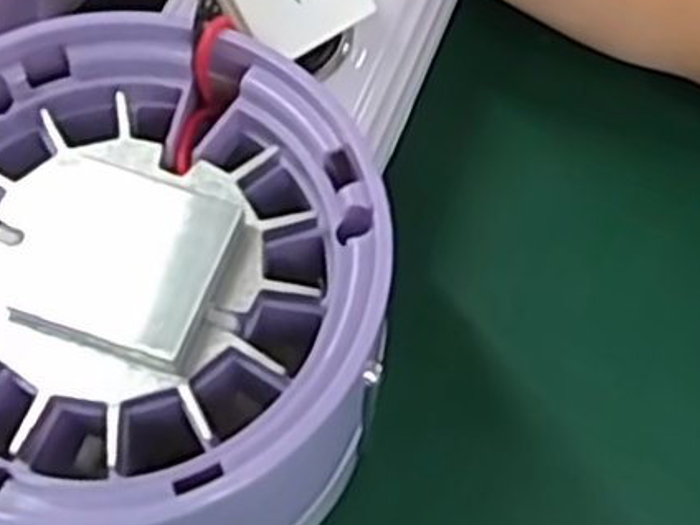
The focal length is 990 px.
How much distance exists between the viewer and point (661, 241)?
0.186 metres

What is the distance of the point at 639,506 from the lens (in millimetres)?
168

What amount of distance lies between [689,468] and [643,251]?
0.041 m

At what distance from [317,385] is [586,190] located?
3.84 inches

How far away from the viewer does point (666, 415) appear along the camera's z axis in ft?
0.571

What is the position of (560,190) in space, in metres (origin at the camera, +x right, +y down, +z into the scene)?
(0.041, -0.014, 0.191)

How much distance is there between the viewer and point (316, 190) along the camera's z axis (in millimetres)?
125

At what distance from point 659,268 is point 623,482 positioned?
4.1 cm

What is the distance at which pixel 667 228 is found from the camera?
186 millimetres

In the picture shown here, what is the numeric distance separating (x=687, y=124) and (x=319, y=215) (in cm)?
9.7

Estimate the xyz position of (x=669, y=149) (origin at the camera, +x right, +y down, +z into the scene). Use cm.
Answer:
(6.2, -2.2, 18.9)

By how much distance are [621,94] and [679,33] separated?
0.130 feet

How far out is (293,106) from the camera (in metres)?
0.126

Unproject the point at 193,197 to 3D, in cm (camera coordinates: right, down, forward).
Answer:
(-1.9, -0.8, 12.4)

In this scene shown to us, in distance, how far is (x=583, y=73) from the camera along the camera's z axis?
0.633 ft

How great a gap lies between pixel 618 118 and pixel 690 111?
0.046 ft

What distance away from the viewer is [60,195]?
0.405 ft

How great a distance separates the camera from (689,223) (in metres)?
0.185
